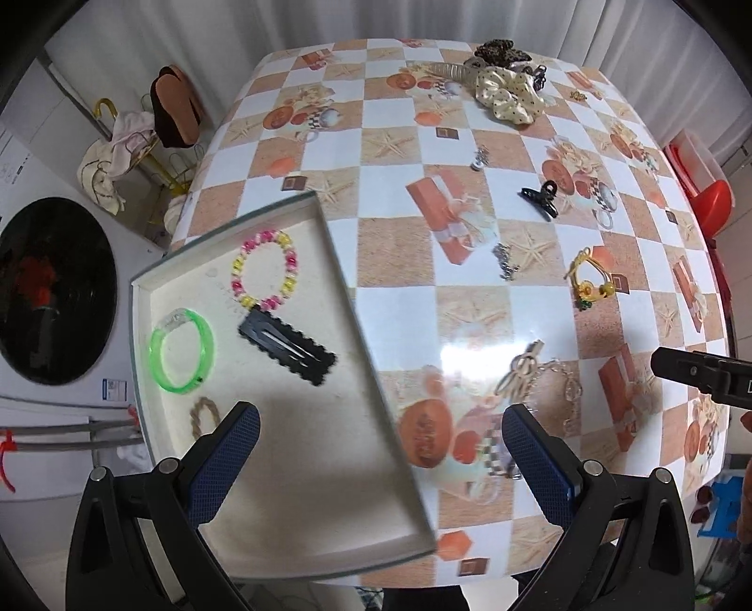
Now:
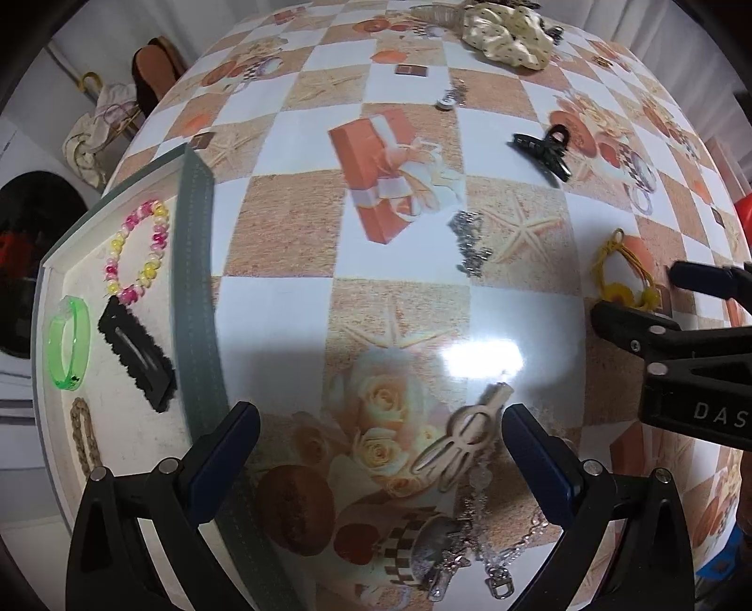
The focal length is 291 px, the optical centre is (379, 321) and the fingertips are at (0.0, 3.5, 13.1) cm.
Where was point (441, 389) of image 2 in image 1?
[502, 343]
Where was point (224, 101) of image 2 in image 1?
[302, 148]
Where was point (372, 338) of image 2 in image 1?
[462, 318]
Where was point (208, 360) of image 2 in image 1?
[362, 342]
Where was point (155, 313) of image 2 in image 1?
[299, 316]
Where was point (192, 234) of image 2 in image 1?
[336, 259]
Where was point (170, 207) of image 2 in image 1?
[296, 237]
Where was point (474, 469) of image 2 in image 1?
[529, 387]
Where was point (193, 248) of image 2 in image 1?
[340, 268]
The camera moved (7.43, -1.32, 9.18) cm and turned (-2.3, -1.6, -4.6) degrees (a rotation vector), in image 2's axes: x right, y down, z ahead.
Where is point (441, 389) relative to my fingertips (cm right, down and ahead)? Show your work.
Same point in image 1: (502, 343)
Lens distortion: too large to triangulate
Estimated depth ~ 12.1 cm
Right of the camera ~ 2.6 cm
Down from the camera ~ 3.0 cm
From the fingertips = (right, down, depth) - fingertips = (2.6, 3.0, 12.1) - (0.0, 3.5, 13.1) = (2.6, -0.5, -1.0) cm
Would closing now pinch that exact spot? maybe
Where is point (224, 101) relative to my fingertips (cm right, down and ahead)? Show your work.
Same point in image 1: (302, 148)
Lens distortion: too large to triangulate
Estimated depth ~ 17.4 cm
Right of the camera ~ -13.7 cm
Down from the camera ~ -19.4 cm
From the fingertips = (right, down, depth) - fingertips = (-13.7, -19.4, 17.4) - (0.0, 3.5, 13.1) = (-13.7, -22.9, 4.3) cm
Would closing now pinch that exact spot? no
